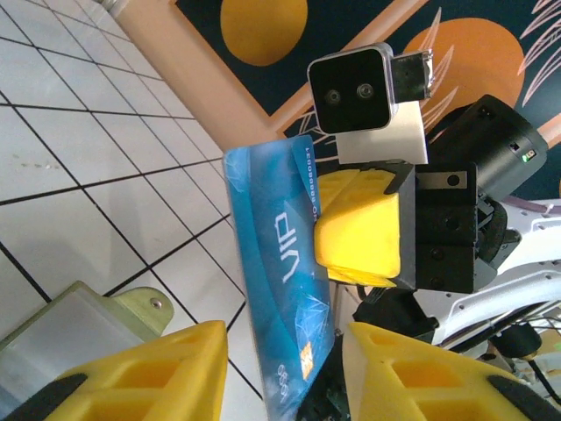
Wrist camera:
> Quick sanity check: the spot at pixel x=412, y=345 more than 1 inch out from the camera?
Yes
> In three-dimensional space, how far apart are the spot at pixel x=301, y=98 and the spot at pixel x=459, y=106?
294 millimetres
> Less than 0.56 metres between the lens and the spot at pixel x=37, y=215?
Yes
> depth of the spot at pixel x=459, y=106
623 millimetres
